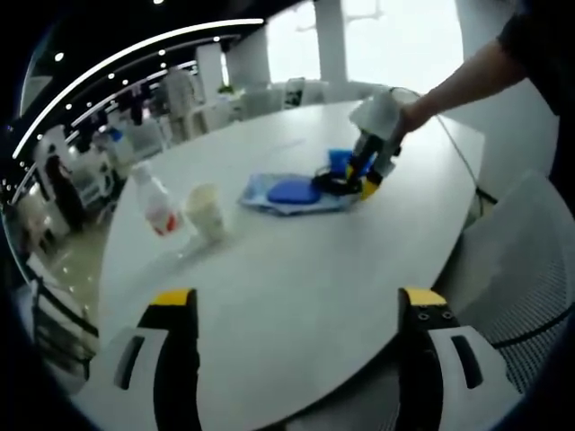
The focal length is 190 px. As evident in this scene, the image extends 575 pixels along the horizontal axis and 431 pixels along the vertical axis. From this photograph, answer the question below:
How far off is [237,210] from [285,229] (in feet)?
0.388

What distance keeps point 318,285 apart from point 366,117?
254 mm

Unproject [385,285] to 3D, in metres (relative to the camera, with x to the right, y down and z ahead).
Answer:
(0.124, 0.102, 0.226)

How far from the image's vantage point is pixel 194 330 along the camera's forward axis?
0.220 feet

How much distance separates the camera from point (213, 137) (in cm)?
85.1

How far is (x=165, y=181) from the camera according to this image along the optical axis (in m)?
0.538

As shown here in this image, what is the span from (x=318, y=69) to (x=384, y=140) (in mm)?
3275

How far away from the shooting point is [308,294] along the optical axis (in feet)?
0.764

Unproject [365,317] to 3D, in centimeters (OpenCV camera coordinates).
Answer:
(8.6, 13.0, 19.7)

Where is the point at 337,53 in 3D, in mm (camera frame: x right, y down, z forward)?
(656, -2453, 2150)

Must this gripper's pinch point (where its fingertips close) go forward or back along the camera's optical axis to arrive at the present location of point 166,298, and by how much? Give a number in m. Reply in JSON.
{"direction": "back", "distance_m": 0.045}

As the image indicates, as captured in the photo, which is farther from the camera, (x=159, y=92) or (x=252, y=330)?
(x=159, y=92)

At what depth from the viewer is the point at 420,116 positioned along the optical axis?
23.9 centimetres

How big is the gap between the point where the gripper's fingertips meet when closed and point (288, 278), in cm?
13.6

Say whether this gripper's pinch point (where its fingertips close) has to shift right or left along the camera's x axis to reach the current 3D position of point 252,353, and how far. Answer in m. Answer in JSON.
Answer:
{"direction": "left", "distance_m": 0.047}

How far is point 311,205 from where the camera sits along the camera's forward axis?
0.361 meters

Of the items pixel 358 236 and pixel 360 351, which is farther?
pixel 358 236

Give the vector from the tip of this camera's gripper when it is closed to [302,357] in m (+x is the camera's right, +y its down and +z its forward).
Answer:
(0.011, 0.113, 0.043)

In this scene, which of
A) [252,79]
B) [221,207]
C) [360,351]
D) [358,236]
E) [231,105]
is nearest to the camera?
[360,351]

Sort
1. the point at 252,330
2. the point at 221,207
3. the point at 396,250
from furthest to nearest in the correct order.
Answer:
the point at 221,207, the point at 396,250, the point at 252,330

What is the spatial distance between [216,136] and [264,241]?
2.542 ft

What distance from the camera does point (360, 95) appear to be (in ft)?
7.548

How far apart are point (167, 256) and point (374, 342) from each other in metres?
0.360

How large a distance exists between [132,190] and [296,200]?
653 millimetres

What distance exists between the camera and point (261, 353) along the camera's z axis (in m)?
0.174

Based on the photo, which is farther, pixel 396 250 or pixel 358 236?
pixel 358 236

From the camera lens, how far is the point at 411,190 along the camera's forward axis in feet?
1.256
